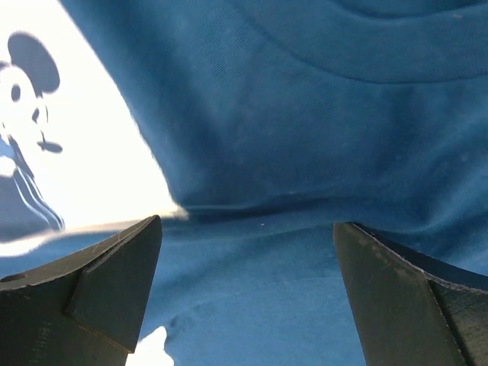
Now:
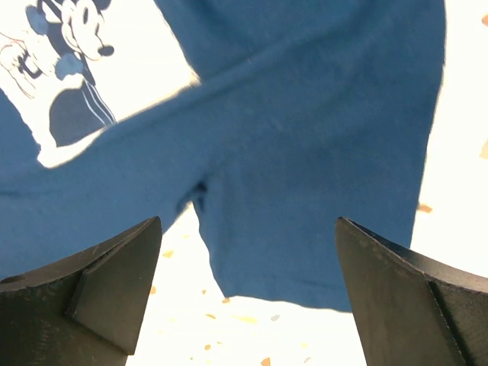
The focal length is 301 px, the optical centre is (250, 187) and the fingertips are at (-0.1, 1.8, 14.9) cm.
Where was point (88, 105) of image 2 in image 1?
[22, 198]
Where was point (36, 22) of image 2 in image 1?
out of view
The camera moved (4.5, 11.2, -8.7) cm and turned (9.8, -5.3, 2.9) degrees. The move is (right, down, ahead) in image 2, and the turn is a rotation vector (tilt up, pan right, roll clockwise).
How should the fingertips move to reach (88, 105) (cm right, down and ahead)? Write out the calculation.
Same point in image 1: (22, 198)
Lens distortion: small
Without the rotation = (22, 198) rotated by (-9.8, 5.3, -2.9) degrees = (60, 259)
Shift in y = 259 - 105 = 154 px
Pixels from centre = 259 - 187 = 72 px
Depth = (focal length * move down - pixels from centre * move ahead) / shift = (301 * 11.2 - 72 * (-8.7)) / 154 = (3371.2 - (-626.4)) / 154 = 3997.6 / 154 = 26.0 cm
Right of the camera: about -14.2 cm
Down from the camera: about -7.2 cm
Offset = (right, down, depth) - fingertips = (-14.2, -7.2, 26.0) - (-0.1, 1.8, 14.9) = (-14.1, -9.0, 11.1) cm
Between the fingers? no
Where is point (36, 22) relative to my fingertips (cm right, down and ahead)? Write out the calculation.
Same point in image 1: out of view, so can't triangulate
Estimated depth: about 25.5 cm
Right of the camera: about -18.4 cm
Down from the camera: about -14.2 cm
Offset = (right, down, depth) - fingertips = (-18.4, -14.2, 25.5) - (-0.1, 1.8, 14.9) = (-18.3, -16.0, 10.6) cm
Between the fingers? no
